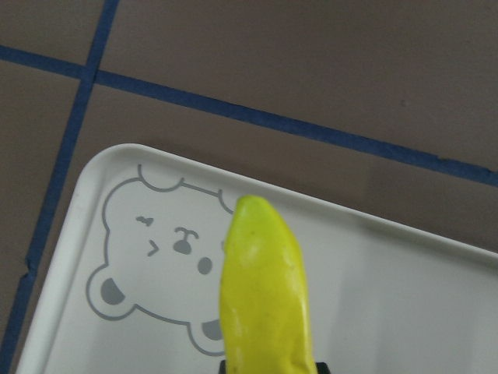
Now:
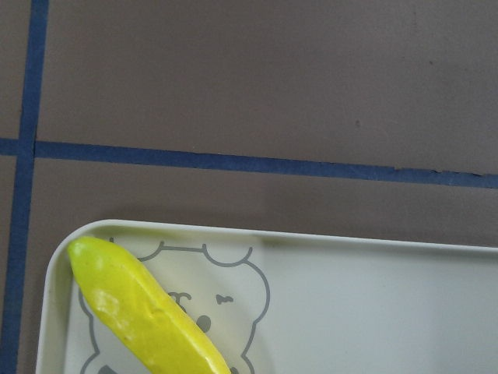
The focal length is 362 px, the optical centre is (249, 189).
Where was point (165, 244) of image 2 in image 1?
[185, 181]
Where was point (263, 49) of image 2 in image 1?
[318, 14]
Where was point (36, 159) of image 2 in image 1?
[95, 85]
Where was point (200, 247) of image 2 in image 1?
[216, 191]
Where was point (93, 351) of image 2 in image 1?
[103, 262]
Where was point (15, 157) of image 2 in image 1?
[79, 80]
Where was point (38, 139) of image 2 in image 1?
[100, 68]
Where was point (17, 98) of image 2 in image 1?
[91, 31]
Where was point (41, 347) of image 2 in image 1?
[60, 242]
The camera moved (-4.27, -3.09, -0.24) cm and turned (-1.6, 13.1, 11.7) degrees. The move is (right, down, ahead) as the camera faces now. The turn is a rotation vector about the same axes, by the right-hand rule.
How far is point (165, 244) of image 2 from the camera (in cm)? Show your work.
Same point in image 1: (185, 181)
Lens distortion: small
Without the rotation = (185, 181) rotated by (1.6, -13.1, -11.7) degrees = (94, 193)
Disparity in x = 94 − 165 = -71 px
Pixels from centre = 94 − 249 = -155 px
Depth = (focal length × move right − pixels from centre × move ahead) / disparity = (362 × (-4.27) − (-155) × (-0.24)) / (-71) = (-1545.74 − 37.2) / (-71) = -1582.94 / (-71) = 22.3 cm
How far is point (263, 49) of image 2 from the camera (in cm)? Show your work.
Same point in image 1: (318, 14)
Lens distortion: small
Without the rotation = (318, 14) rotated by (1.6, -13.1, -11.7) degrees = (197, 0)
Disparity in x = 197 − 263 = -66 px
Pixels from centre = 197 − 249 = -52 px
Depth = (focal length × move right − pixels from centre × move ahead) / disparity = (362 × (-4.27) − (-52) × (-0.24)) / (-66) = (-1545.74 − 12.48) / (-66) = -1558.22 / (-66) = 23.6 cm
